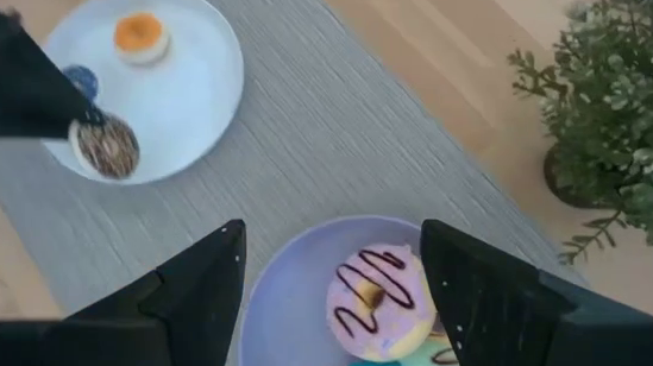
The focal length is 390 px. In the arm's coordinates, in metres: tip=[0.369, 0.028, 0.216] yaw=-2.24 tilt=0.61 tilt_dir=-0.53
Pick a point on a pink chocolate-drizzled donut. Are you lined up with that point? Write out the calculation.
Pink chocolate-drizzled donut: pixel (376, 300)
Where the gripper would land if it went straight down: (344, 262)
Gap right in the image ≈ 0.022 m
Gap up in the image ≈ -0.027 m
Image right, in the arm's axes = (cos(yaw), sin(yaw)) = (cos(-2.24), sin(-2.24)) = (-0.620, -0.784)
Image up, in the arm's axes = (-sin(yaw), cos(yaw)) = (0.784, -0.620)
Move = gap right × image right + gap up × image up = 0.022 × (-0.620, -0.784) + (-0.027) × (0.784, -0.620) = (-0.035, -0.001) m
New position = tip + move = (0.369, 0.028) + (-0.035, -0.001) = (0.334, 0.027) m
Distance to move = √((-0.035)² + (-0.001)²) = 0.035 m
Lined up (within 0.02 m)? 0.035 ≥ 0.02, so no
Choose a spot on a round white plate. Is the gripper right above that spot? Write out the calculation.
Round white plate: pixel (194, 92)
Where the gripper would land if it went straight down: (344, 262)
Gap right in the image ≈ -0.137 m
Gap up in the image ≈ 0.158 m
Image right, in the arm's axes = (cos(yaw), sin(yaw)) = (cos(-2.24), sin(-2.24)) = (-0.620, -0.784)
Image up, in the arm's axes = (-sin(yaw), cos(yaw)) = (0.784, -0.620)
Move = gap right × image right + gap up × image up = -0.137 × (-0.620, -0.784) + 0.158 × (0.784, -0.620) = (0.209, 0.009) m
New position = tip + move = (0.369, 0.028) + (0.209, 0.009) = (0.578, 0.037) m
Distance to move = √(0.209² + 0.009²) = 0.209 m
Lined up (within 0.02 m)? 0.209 ≥ 0.02, so no
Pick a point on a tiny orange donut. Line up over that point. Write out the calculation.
Tiny orange donut: pixel (140, 33)
Where the gripper would land if it went straight down: (344, 262)
Gap right in the image ≈ -0.184 m
Gap up in the image ≈ 0.209 m
Image right, in the arm's axes = (cos(yaw), sin(yaw)) = (cos(-2.24), sin(-2.24)) = (-0.620, -0.784)
Image up, in the arm's axes = (-sin(yaw), cos(yaw)) = (0.784, -0.620)
Move = gap right × image right + gap up × image up = -0.184 × (-0.620, -0.784) + 0.209 × (0.784, -0.620) = (0.278, 0.015) m
New position = tip + move = (0.369, 0.028) + (0.278, 0.015) = (0.647, 0.043) m
Distance to move = √(0.278² + 0.015²) = 0.278 m
Lined up already (within 0.02 m)? 0.278 ≥ 0.02, so no
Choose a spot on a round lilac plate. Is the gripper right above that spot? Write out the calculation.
Round lilac plate: pixel (282, 316)
Where the gripper would land if it went straight down: (344, 262)
Gap right in the image ≈ -0.052 m
Gap up in the image ≈ -0.044 m
Image right, in the arm's axes = (cos(yaw), sin(yaw)) = (cos(-2.24), sin(-2.24)) = (-0.620, -0.784)
Image up, in the arm's axes = (-sin(yaw), cos(yaw)) = (0.784, -0.620)
Move = gap right × image right + gap up × image up = -0.052 × (-0.620, -0.784) + (-0.044) × (0.784, -0.620) = (-0.002, 0.068) m
New position = tip + move = (0.369, 0.028) + (-0.002, 0.068) = (0.367, 0.096) m
Distance to move = √((-0.002)² + 0.068²) = 0.068 m
Lined up (within 0.02 m)? 0.068 ≥ 0.02, so no
